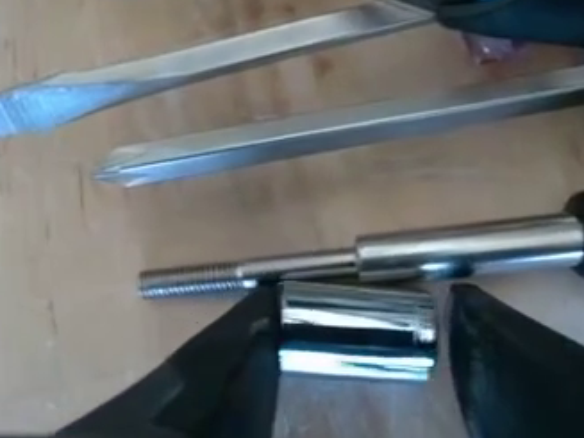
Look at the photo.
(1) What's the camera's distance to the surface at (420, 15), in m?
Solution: 0.106 m
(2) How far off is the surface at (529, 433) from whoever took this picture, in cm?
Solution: 7.5 cm
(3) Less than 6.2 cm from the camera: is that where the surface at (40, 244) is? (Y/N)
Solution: N
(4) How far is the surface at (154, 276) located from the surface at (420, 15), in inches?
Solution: 2.8 in
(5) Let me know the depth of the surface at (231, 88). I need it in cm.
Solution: 12.8 cm
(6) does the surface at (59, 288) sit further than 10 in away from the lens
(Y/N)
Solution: N
